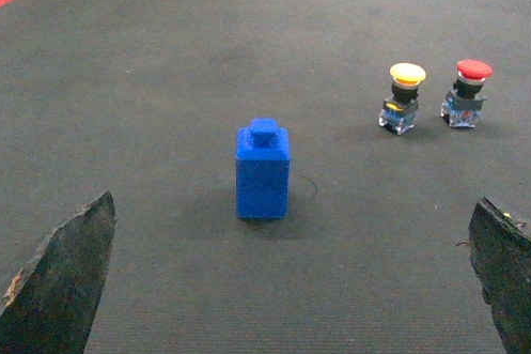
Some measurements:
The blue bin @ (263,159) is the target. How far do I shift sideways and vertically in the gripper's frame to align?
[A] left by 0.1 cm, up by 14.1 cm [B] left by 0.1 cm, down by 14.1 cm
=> B
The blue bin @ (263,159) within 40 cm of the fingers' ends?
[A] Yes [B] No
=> A
